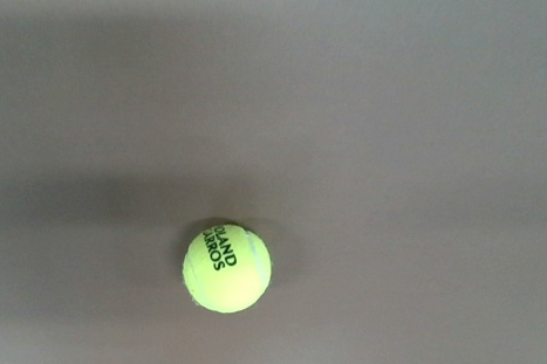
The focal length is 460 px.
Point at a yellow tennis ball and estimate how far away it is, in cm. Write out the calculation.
Pixel: (227, 261)
Opposite edges: (213, 310), (241, 227)
Size in pixels = √((241 − 213)² + (310 − 227)²) = 88 px
Real size ≈ 6.5 cm
Depth = focal length × real size ÷ size in pixels = 460 × 6.5 ÷ 88 = 34.0 cm
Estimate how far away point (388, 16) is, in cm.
29.3
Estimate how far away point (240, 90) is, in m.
0.316
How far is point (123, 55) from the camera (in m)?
0.304
